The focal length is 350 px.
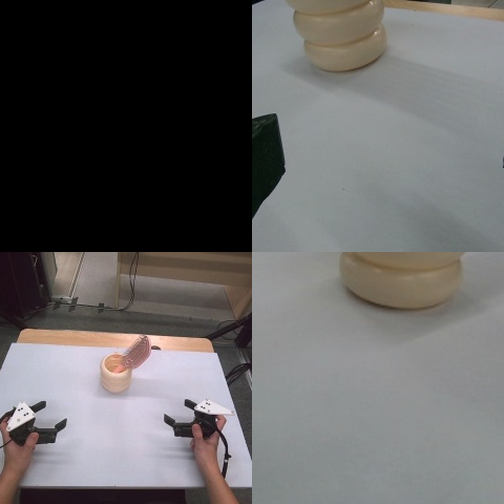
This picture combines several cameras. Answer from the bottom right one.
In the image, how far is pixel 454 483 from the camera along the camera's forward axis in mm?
163

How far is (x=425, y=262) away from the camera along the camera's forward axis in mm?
258

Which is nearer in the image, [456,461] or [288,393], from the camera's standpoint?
[456,461]

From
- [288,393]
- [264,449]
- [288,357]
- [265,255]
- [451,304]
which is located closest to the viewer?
[264,449]

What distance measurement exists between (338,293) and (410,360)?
0.107 metres

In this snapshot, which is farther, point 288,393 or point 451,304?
point 451,304

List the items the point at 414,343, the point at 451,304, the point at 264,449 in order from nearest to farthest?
the point at 264,449, the point at 414,343, the point at 451,304

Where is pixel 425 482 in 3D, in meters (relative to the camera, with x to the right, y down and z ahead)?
(0.022, 0.048, 0.162)

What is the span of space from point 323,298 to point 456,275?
0.108 metres

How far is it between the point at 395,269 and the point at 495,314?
0.308ft

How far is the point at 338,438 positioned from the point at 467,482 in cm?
6.5

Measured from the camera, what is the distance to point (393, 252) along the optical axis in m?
0.253

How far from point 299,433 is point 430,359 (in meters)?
0.105

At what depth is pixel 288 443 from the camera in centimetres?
17.1

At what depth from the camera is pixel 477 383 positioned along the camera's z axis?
0.222 m

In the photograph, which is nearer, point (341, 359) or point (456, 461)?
point (456, 461)

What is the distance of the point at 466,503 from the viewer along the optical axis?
0.512 ft

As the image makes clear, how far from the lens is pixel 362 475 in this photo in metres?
0.161

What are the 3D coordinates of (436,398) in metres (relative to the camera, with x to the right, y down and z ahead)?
(0.034, 0.012, 0.208)

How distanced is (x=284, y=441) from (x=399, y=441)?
5.8 cm

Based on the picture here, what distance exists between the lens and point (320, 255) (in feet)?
1.191

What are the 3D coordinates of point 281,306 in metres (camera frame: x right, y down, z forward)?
(-0.077, -0.057, 0.275)

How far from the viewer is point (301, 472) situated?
15.9cm
